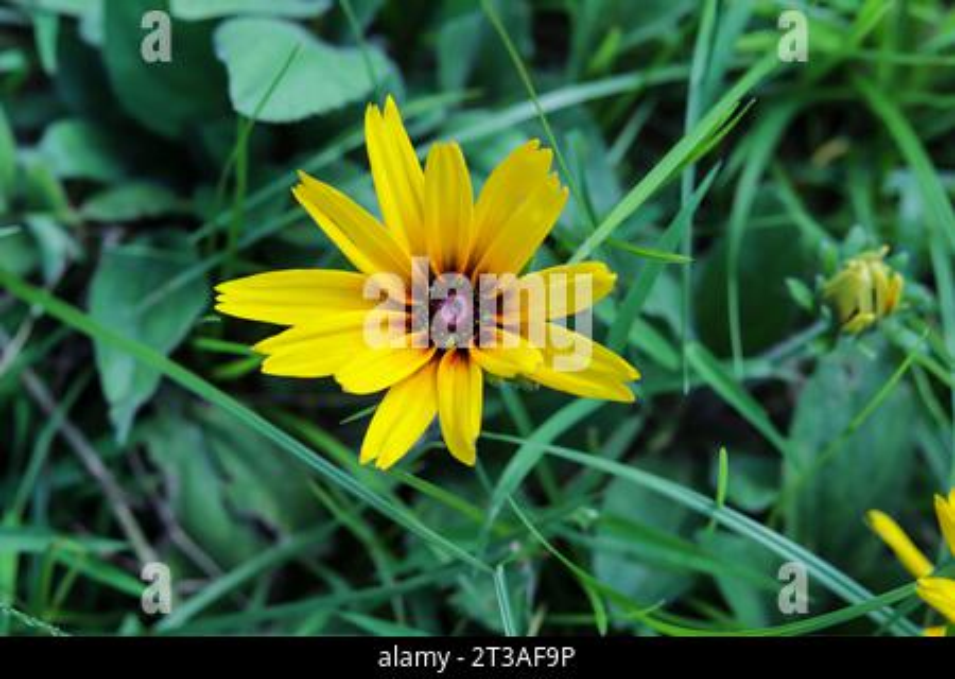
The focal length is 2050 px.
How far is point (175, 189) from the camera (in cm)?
50.5
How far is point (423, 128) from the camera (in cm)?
48.3
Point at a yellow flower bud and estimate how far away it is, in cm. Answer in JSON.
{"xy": [864, 291], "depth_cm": 43.0}
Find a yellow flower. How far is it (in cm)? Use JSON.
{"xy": [438, 298], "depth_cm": 40.2}
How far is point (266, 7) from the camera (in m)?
0.46
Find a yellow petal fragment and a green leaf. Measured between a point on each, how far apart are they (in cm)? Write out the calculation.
Yellow petal fragment: at (395, 177), depth ≈ 38.9 cm
Green leaf: at (856, 455), depth ≈ 47.4 cm
Difference in the image plane ≈ 11.8 cm
Depth difference = 47.4 − 38.9 = 8.5 cm
Straight-line distance = √(difference in the image plane² + depth difference²) = √(11.8² + 8.5²) = 14.5 cm
